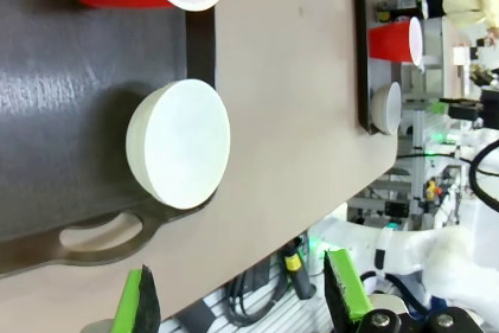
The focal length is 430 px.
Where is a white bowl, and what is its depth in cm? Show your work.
Location: (179, 145)
Opposite edges: (178, 81), (178, 209)
Span in pixels = 209 - 81 = 128 px
Real span ≈ 11.2 cm
Distance = focal length × real span / span in pixels = 430 × 11.2 / 128 = 37.6 cm
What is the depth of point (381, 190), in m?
2.837
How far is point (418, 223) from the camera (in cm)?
252.6
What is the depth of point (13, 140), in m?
0.314
